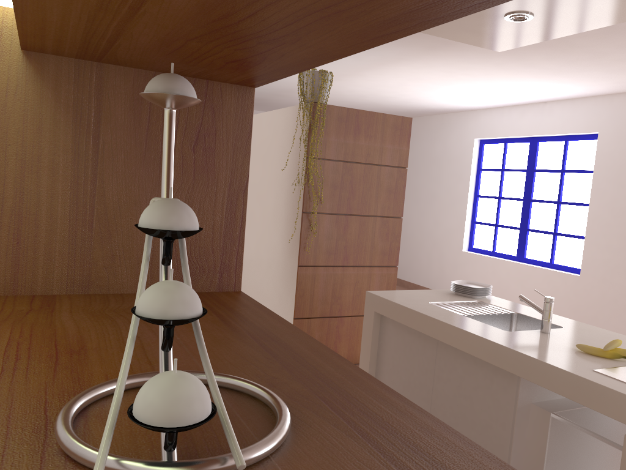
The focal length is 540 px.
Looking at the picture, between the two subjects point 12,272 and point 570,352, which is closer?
point 12,272

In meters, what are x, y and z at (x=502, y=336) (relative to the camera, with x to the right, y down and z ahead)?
(0.86, 0.46, 2.46)

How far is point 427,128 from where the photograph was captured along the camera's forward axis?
7.70m

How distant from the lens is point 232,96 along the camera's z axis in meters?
0.68

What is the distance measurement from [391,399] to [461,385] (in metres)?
2.37

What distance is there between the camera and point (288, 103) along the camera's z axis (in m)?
7.60

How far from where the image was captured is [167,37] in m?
0.47

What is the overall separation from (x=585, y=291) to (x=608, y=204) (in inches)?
35.0

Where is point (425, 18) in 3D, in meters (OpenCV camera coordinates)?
(0.07, -0.14, 0.36)

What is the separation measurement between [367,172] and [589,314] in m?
2.88

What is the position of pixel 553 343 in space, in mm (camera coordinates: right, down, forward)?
(1068, 482, 2406)

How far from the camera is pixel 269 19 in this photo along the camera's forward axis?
394mm

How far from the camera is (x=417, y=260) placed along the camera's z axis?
25.6 feet

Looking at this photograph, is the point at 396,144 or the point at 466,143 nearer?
the point at 396,144

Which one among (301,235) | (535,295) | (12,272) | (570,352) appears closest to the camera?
(12,272)

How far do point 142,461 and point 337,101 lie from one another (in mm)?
7070

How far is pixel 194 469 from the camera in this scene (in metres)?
0.26

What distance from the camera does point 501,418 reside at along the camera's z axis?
2.36 metres

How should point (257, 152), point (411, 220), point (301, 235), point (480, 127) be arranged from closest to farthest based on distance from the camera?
point (301, 235), point (257, 152), point (480, 127), point (411, 220)

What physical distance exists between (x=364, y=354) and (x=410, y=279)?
479 cm

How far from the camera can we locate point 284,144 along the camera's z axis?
433cm

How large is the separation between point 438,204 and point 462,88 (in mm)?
2197

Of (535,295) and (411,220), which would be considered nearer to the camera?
(535,295)
